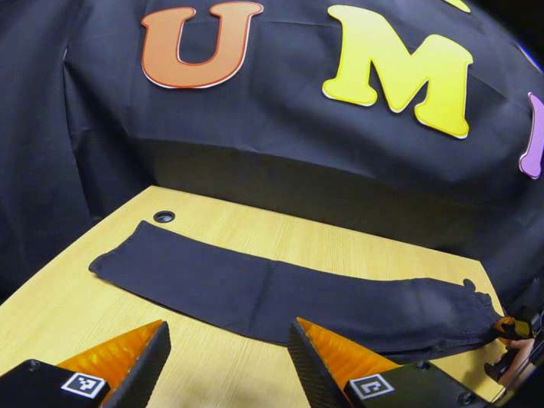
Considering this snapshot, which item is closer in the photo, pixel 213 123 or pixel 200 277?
pixel 200 277

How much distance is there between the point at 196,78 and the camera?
45.3 centimetres

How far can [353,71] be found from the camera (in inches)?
15.60

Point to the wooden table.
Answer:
[68,316]

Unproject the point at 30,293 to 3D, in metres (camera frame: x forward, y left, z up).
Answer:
(0.246, 0.424, -0.171)

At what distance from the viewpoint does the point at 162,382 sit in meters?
0.210

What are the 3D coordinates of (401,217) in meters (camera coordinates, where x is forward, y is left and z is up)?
(0.550, -0.323, -0.030)

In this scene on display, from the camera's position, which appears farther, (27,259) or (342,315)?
(27,259)

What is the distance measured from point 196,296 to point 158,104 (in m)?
0.486

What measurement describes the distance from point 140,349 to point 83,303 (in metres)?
0.323

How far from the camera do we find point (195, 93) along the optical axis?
0.473 m

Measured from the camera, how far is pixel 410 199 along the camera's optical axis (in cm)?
51.4

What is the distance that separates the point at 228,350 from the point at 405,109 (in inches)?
22.55

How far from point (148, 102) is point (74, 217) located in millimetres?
498

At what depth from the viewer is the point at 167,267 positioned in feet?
1.314

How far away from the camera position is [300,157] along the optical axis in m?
0.514

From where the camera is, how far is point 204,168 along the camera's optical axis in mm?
575

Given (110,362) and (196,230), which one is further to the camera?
(196,230)
